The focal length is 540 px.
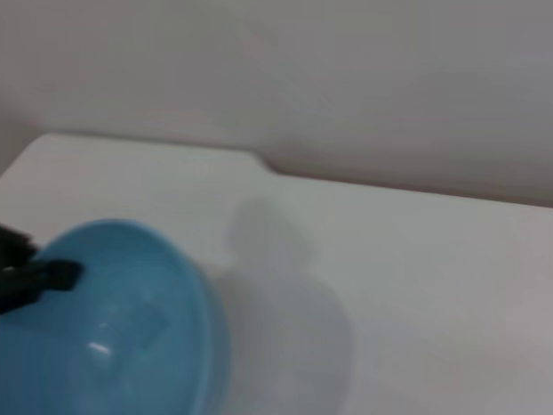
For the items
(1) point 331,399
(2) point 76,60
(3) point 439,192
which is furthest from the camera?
(2) point 76,60

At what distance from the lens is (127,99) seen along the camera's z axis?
0.576 metres

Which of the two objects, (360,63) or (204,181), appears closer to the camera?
(360,63)

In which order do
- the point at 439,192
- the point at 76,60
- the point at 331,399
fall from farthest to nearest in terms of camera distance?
the point at 76,60, the point at 439,192, the point at 331,399

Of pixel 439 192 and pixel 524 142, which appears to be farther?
pixel 439 192

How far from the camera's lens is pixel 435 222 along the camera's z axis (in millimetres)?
397

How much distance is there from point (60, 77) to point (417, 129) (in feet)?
1.332

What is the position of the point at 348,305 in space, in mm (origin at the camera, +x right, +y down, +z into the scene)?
(51, 70, 384)

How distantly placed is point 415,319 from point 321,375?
2.87 inches

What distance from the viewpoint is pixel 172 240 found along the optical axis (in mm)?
507

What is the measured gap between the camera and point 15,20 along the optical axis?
0.533 m

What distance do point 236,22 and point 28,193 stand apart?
41.0 centimetres

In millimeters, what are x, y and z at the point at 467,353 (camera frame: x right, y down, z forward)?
(116, 89, 329)

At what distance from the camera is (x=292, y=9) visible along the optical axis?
35.8cm

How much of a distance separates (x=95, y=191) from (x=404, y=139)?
363 millimetres

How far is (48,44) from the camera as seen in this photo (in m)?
0.550

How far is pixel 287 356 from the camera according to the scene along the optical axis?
0.379 metres

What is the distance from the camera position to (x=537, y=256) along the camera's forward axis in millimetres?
349

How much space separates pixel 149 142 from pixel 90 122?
0.098m

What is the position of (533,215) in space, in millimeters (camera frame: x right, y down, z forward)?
(175, 6, 367)

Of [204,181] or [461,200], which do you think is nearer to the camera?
[461,200]

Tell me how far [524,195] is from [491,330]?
0.129 m

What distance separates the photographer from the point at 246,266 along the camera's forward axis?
0.447 meters
